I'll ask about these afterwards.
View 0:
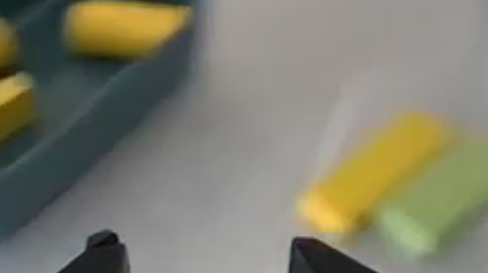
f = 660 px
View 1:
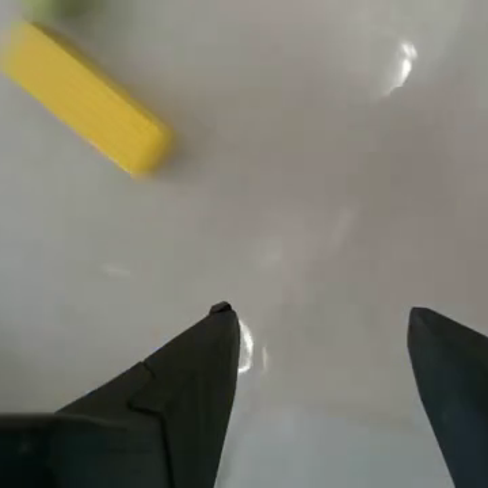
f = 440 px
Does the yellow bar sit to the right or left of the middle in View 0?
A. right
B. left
A. right
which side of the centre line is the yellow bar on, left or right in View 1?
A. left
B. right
A. left
